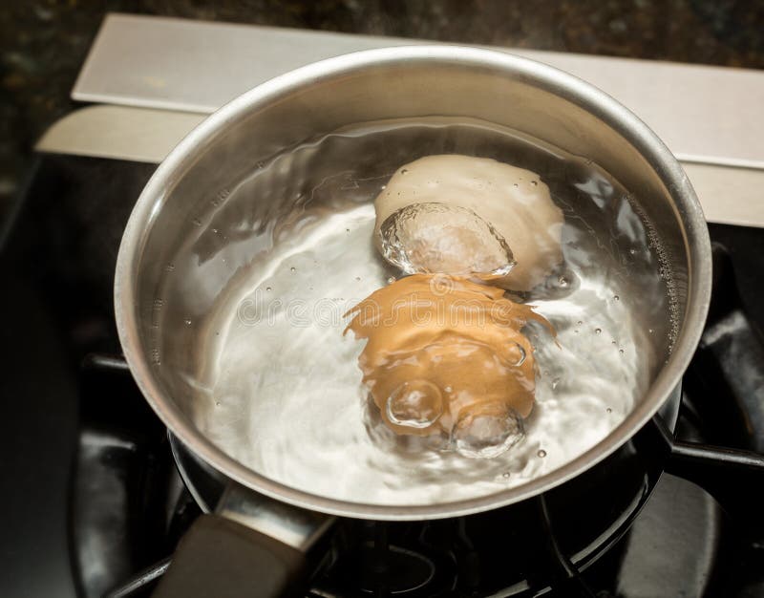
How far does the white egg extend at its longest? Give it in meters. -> Approximately 0.054 metres
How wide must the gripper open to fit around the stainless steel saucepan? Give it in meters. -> Approximately 0.157 metres
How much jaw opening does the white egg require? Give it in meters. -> Approximately 0.036 metres
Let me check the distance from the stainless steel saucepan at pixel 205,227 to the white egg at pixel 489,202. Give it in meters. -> Approximately 0.085 metres
